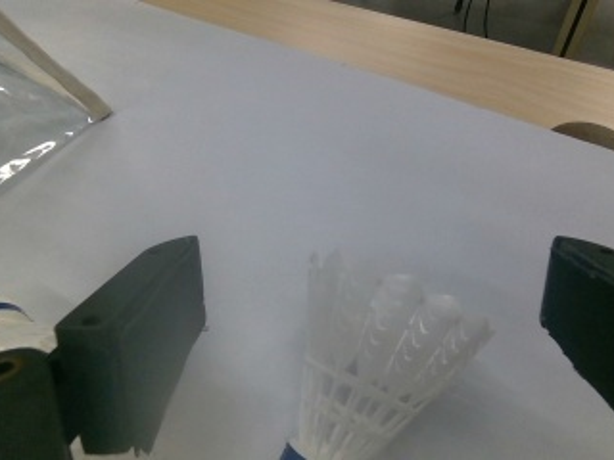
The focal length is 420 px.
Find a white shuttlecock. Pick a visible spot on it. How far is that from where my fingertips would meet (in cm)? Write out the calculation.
Where the fingertips would meet: at (368, 253), depth ≈ 11.2 cm
White shuttlecock: at (394, 340), depth ≈ 11.3 cm
Ahead = object depth - fingertip depth = 11.3 - 11.2 = 0.1 cm
Right of the fingertips ≈ 0.7 cm
Down from the fingertips ≈ 2.4 cm
Total distance = √(ahead² + right² + down²) = √(0.1² + 0.7² + 2.4²) = 2.5 cm
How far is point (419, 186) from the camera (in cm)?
20.5
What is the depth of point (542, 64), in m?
0.29
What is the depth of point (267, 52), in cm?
28.1
